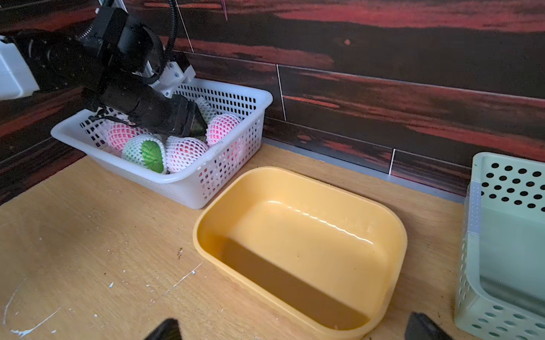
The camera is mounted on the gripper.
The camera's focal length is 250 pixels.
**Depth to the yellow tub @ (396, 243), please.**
Looks like 282 mm.

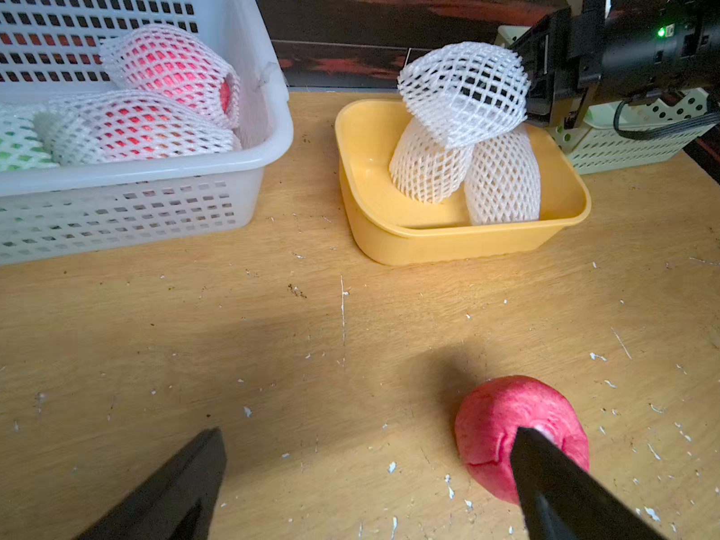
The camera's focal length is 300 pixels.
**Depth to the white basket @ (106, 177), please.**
Looks like 159 mm.

